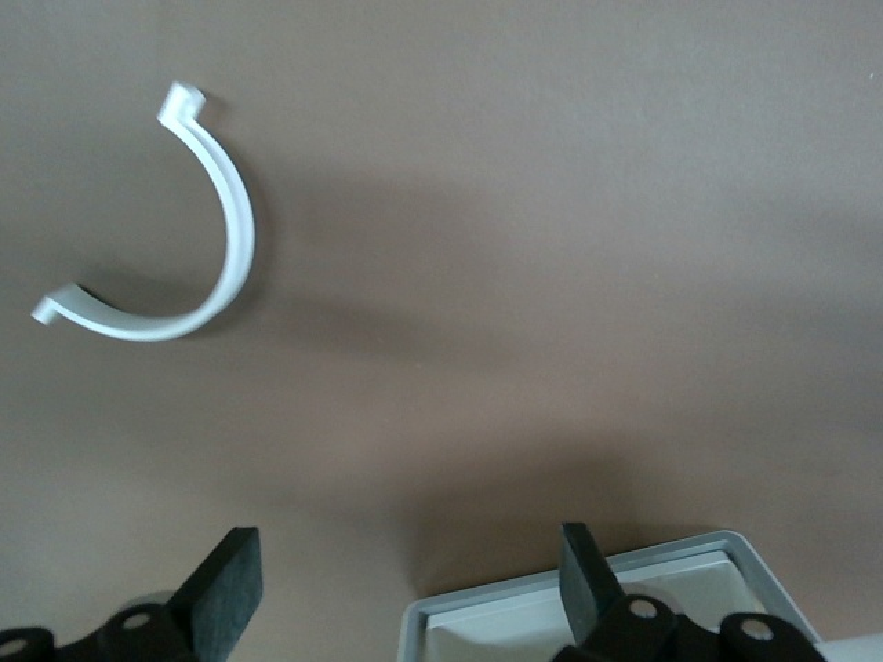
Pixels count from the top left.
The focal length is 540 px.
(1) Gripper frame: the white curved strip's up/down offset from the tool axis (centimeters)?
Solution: up 6.8
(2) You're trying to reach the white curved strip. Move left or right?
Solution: left
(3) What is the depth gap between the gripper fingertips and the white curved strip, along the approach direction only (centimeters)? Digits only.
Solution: 20.5
